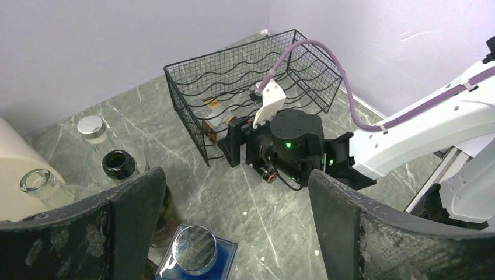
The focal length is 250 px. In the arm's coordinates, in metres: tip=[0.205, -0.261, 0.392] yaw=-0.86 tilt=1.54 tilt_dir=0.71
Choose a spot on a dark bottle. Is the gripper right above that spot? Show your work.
Dark bottle: at (121, 170)
Spot straight below the gripper: (226, 279)
Gap right in the picture ≈ -0.113 m
Gap up in the picture ≈ 0.050 m
Picture right, in the arm's axes = (cos(yaw), sin(yaw)) = (cos(-0.86), sin(-0.86)) = (0.652, -0.758)
Picture up, in the arm's axes = (-sin(yaw), cos(yaw)) = (0.758, 0.652)
Move = gap right × picture right + gap up × picture up = -0.113 × (0.652, -0.758) + 0.050 × (0.758, 0.652) = (-0.036, 0.118) m
Target = tip + move = (0.205, -0.261) + (-0.036, 0.118) = (0.169, -0.143) m
Distance to move = √((-0.036)² + 0.118²) = 0.123 m
Lined up (within 0.02 m)? 0.123 ≥ 0.02, so no
